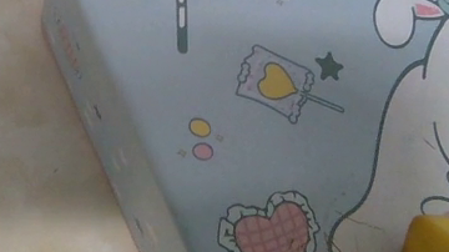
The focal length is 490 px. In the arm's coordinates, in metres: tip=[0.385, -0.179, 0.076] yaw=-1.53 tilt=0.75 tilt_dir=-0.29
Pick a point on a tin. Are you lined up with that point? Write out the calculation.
Tin: at (286, 81)
Going straight down, the gripper lands at: (156, 239)
Error right in the image ≈ 0.022 m
Error up in the image ≈ 0.029 m
Image right, in the arm's axes = (cos(yaw), sin(yaw)) = (cos(-1.53), sin(-1.53)) = (0.041, -0.999)
Image up, in the arm's axes = (-sin(yaw), cos(yaw)) = (0.999, 0.041)
Move = error right · image right + error up · image up = 0.022 · (0.041, -0.999) + 0.029 · (0.999, 0.041) = (0.030, -0.021) m
Target = tip + move = (0.385, -0.179) + (0.030, -0.021) = (0.415, -0.200) m
Length of the move = √(0.030² + (-0.021)²) = 0.037 m
Lined up (within 0.02 m)? 0.037 ≥ 0.02, so no
